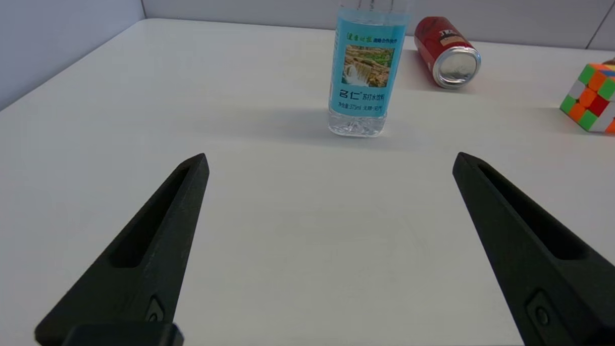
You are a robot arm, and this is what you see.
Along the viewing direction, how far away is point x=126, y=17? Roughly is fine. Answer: 0.53 meters
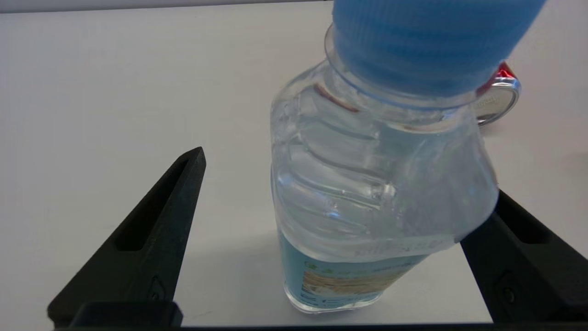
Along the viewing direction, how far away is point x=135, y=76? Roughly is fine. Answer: 0.28 meters
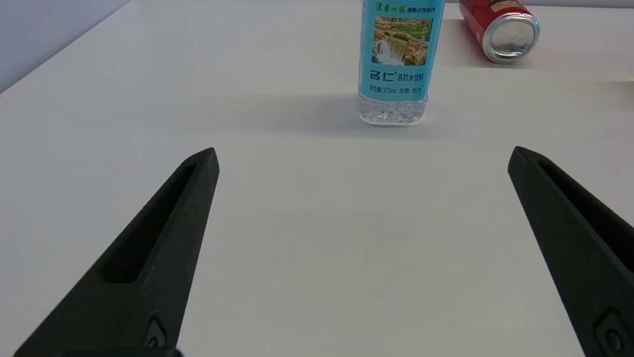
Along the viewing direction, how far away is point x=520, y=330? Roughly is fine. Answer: 0.18 meters
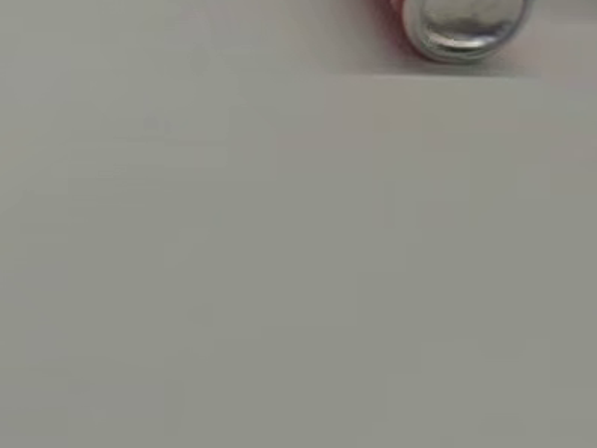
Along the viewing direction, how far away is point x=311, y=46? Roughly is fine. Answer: 0.45 meters
